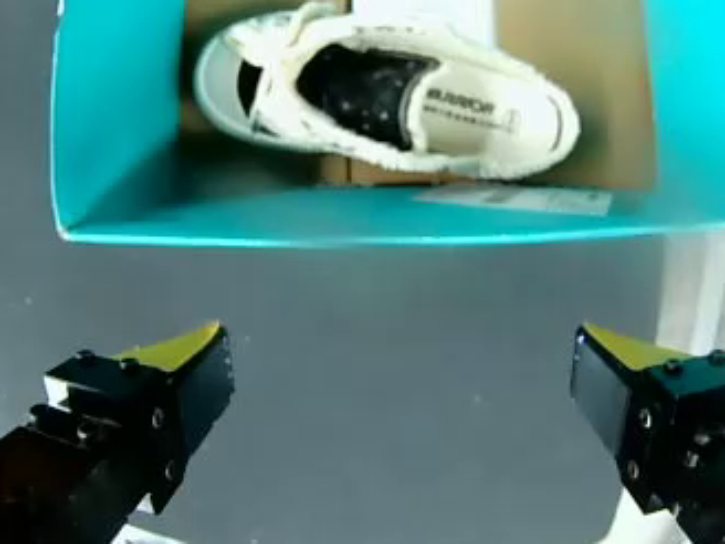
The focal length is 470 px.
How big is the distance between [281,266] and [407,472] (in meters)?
0.215

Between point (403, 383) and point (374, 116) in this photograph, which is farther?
point (403, 383)

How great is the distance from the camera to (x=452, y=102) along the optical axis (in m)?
0.285

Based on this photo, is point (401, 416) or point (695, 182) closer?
point (695, 182)

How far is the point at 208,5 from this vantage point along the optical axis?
1.055 ft

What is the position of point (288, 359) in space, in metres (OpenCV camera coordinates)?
(-0.061, 0.073, 0.382)

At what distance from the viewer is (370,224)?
22.1 cm

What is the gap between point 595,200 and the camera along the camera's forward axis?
26.0cm

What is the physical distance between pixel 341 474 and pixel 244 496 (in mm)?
107

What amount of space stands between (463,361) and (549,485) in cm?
17.0

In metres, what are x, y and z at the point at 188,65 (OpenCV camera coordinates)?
(-0.144, -0.159, 0.334)

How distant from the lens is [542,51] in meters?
0.309

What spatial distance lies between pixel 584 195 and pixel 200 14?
1.061ft

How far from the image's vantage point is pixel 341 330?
0.372 meters

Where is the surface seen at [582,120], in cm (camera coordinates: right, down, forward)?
(16.8, -11.1, 31.6)

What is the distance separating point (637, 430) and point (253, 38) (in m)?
0.278

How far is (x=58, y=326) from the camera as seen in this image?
402mm

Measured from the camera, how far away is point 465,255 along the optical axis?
35.0 centimetres

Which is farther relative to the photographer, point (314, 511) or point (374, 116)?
point (314, 511)

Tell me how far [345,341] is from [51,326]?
11.95 inches

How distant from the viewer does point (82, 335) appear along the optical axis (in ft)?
1.312

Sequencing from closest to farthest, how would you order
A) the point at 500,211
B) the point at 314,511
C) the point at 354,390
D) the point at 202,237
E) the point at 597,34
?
the point at 202,237 → the point at 500,211 → the point at 597,34 → the point at 354,390 → the point at 314,511

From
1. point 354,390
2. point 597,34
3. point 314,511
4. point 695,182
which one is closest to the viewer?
point 695,182
